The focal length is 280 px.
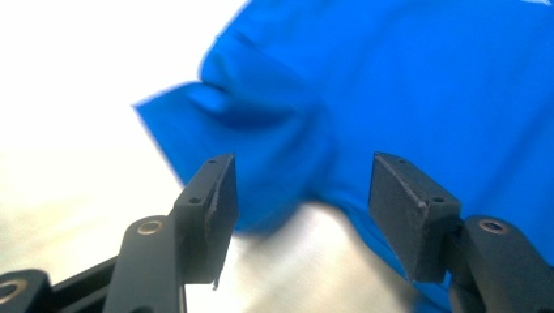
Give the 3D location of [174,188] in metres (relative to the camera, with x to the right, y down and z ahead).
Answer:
(-0.052, 0.016, 0.144)

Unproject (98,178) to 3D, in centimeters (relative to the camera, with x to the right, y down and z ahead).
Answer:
(-9.5, 1.1, 15.0)

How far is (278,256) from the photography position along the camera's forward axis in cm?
13.0

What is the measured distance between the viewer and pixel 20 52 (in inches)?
7.74

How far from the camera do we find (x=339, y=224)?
13.5 cm

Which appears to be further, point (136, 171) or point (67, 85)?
point (67, 85)

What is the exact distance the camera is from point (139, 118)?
0.548ft

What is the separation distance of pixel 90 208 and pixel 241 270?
0.08m

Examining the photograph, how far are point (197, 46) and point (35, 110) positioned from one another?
0.11 metres

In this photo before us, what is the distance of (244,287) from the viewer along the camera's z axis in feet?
0.41

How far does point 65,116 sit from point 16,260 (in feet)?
0.27

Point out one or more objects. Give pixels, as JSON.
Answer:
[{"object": "sleeve", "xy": [261, 123]}]

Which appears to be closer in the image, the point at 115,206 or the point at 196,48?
the point at 115,206

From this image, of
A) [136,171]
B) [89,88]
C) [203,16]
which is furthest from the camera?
[203,16]

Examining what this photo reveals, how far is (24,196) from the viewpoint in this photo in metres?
0.14

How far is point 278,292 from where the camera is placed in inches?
4.83

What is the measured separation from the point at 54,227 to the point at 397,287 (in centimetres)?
16.4

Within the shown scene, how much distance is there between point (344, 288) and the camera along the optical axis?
0.404 ft
